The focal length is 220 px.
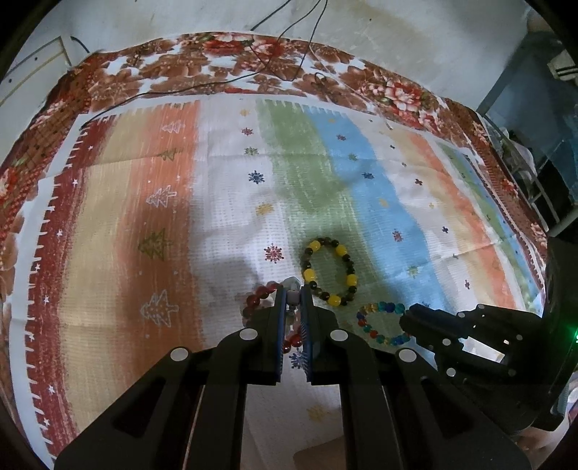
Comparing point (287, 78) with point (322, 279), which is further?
point (287, 78)

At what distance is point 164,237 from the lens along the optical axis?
0.22m

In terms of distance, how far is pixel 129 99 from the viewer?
0.32 m

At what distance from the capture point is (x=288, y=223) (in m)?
0.27

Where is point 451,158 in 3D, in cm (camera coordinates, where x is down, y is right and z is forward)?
(-27.6, 54.9, 58.4)

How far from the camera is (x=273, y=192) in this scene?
0.29 metres

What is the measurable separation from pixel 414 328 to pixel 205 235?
22.3 centimetres

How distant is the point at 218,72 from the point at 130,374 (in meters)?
0.63

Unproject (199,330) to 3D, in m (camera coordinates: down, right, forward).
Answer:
(0.086, -0.087, 0.184)

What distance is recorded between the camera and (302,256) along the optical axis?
0.831 feet

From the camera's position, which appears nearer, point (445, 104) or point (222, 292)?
point (222, 292)

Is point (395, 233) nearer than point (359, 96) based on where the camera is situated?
Yes

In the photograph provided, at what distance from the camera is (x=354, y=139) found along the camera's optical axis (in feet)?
1.38

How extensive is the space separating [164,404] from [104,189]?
30.9cm

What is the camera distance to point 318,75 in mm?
553

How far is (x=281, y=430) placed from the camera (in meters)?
0.15

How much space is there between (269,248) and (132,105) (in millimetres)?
436
